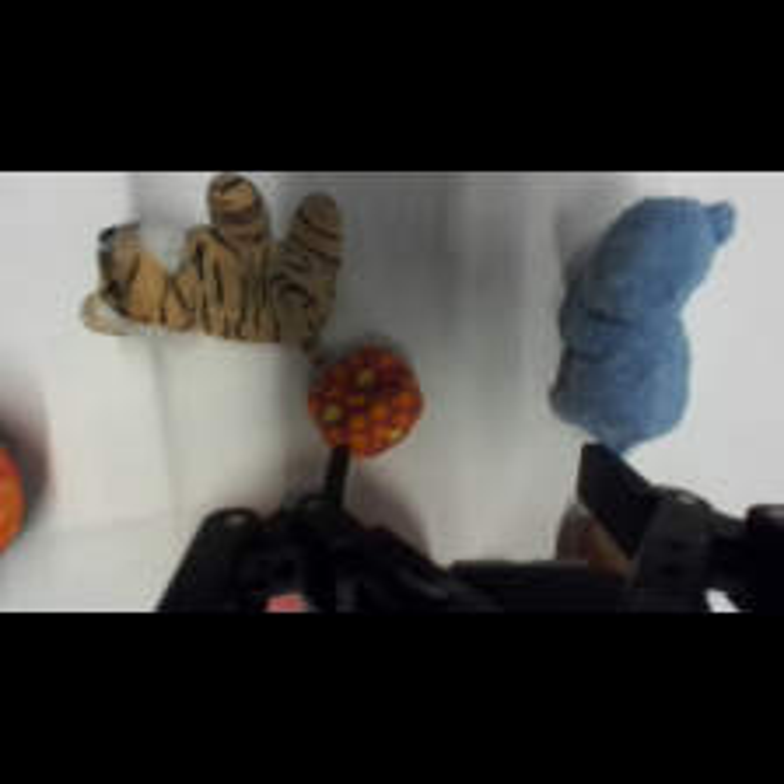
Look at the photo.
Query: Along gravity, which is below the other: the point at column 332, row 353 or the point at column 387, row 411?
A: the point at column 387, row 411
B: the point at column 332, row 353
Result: B
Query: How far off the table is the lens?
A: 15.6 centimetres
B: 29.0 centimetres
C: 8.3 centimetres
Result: B
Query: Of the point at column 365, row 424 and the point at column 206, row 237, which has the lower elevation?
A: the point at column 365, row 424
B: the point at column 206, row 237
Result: A
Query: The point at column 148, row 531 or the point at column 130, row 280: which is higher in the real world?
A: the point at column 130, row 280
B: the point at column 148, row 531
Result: A
